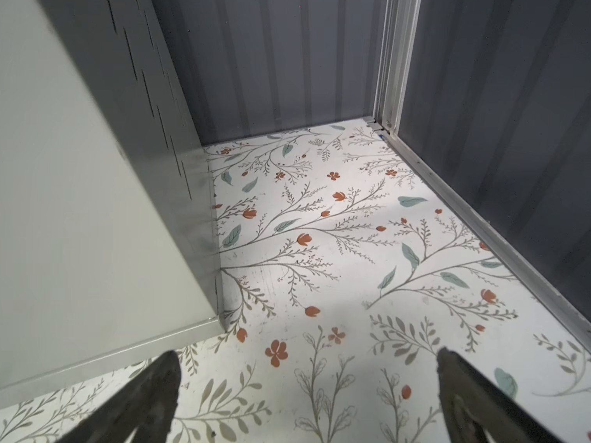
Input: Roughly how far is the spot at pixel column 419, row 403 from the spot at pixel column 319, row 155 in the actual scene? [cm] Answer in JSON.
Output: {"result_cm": 29.2}
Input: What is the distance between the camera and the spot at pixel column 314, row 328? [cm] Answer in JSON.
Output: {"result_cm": 20.4}
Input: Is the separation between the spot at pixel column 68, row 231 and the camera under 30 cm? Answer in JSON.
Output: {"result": true}
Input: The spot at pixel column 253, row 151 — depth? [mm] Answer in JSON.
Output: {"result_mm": 395}
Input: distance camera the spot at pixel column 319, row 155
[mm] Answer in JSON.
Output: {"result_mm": 374}
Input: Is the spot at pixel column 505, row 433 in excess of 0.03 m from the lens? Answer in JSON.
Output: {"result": true}
